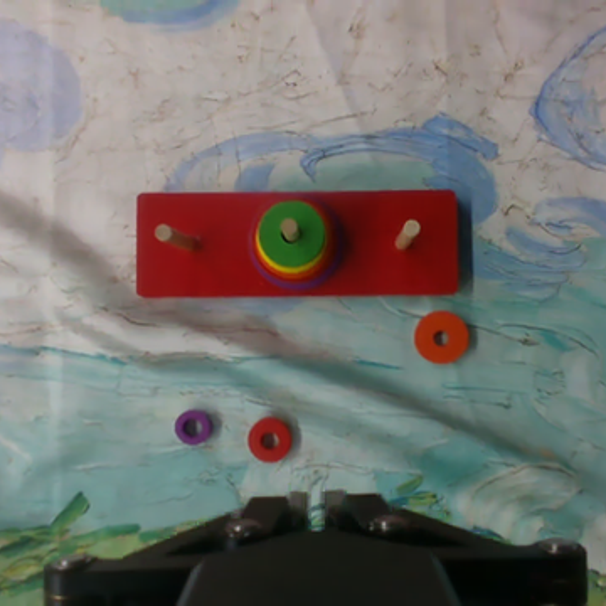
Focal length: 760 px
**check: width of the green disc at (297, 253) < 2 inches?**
Yes

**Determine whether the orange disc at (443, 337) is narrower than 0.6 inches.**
No

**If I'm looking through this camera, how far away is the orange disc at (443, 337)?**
Its depth is about 16.7 inches.

